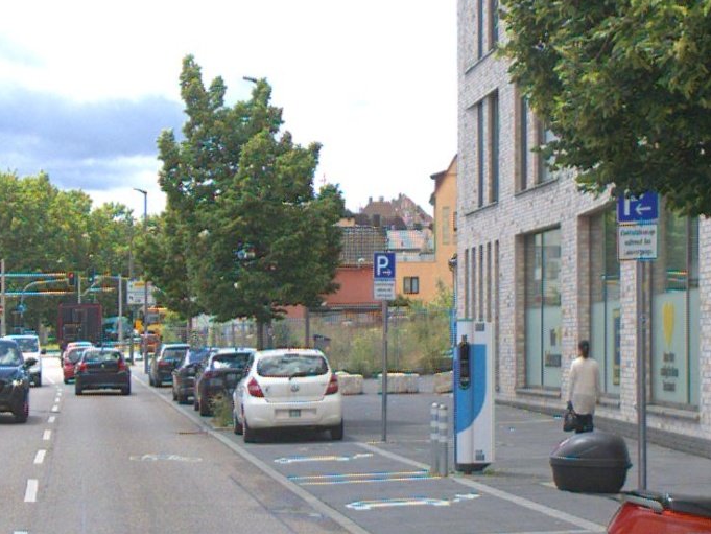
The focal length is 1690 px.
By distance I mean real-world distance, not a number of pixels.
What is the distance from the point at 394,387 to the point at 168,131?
15335 millimetres

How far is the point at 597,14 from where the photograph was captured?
8.02m

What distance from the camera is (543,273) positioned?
35.8 m

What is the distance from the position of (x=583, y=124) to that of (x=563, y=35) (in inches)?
17.0

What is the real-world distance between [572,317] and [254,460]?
406 inches

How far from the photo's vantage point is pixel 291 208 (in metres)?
34.0

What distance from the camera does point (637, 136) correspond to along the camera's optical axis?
26.9 ft

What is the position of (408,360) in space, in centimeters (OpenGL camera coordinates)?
(174, -297, -5622)

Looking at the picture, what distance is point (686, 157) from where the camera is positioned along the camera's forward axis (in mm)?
8933

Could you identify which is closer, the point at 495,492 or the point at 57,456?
the point at 495,492

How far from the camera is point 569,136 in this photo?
8.65 metres

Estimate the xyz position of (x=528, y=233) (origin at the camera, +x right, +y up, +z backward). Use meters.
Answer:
(3.79, 0.68, -37.21)

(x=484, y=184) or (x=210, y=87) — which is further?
(x=484, y=184)

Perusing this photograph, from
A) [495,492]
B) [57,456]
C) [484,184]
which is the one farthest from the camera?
[484,184]

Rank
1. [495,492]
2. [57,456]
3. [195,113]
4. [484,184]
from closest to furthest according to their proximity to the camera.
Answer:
[495,492] < [57,456] < [195,113] < [484,184]

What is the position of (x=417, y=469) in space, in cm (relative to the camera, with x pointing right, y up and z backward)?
(78, -245, -2137)

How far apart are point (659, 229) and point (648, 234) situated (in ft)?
0.34

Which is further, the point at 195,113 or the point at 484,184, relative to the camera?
the point at 484,184

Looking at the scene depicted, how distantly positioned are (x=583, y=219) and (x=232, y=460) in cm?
1042

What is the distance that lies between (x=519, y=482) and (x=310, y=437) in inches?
400

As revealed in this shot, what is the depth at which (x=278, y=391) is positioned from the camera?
92.0ft

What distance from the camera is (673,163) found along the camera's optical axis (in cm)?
840

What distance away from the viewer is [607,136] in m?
7.98
